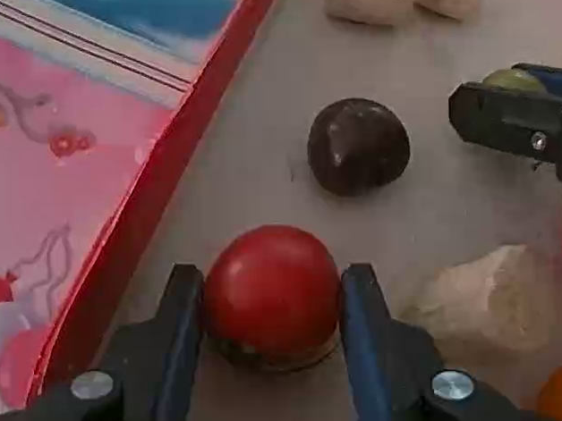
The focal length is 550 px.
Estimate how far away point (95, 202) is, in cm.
14.1
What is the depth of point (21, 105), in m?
0.149
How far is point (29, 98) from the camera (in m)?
0.151
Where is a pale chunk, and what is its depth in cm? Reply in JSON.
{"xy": [491, 310], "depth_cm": 10.6}
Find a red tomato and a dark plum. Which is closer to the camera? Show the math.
Red tomato: pixel (272, 292), depth ≈ 10.8 cm
Dark plum: pixel (358, 147), depth ≈ 14.0 cm
Depths: 10.8 < 14.0
Closer to the camera: red tomato
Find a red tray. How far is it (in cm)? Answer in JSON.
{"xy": [203, 96], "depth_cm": 13.8}
